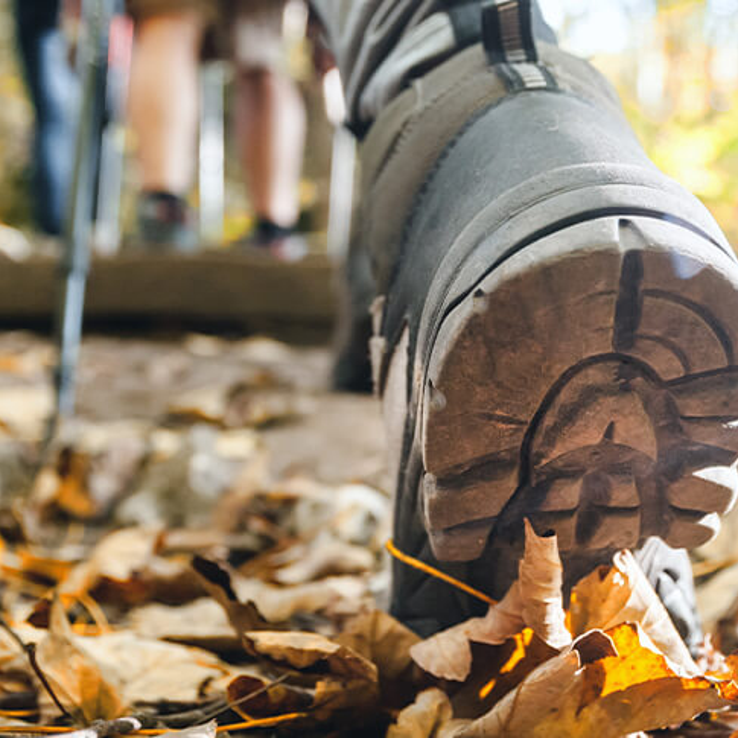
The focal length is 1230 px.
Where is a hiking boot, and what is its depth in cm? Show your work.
Pixel: (553, 335)
Edge pixels: (492, 34), (688, 638)
Size in the image = √((688 - 492)² + (638 - 34)²) = 635 px
Actual size ≈ 18.7 cm
Depth = focal length × actual size / size in the image = 1230 × 18.7 / 635 = 36.2 cm
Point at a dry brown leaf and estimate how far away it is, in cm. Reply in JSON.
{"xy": [105, 652], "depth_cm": 44.8}
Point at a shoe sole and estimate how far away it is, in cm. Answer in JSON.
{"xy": [594, 393], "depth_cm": 35.6}
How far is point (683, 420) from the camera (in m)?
0.362
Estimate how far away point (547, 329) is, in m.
0.346
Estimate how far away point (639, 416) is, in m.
0.359
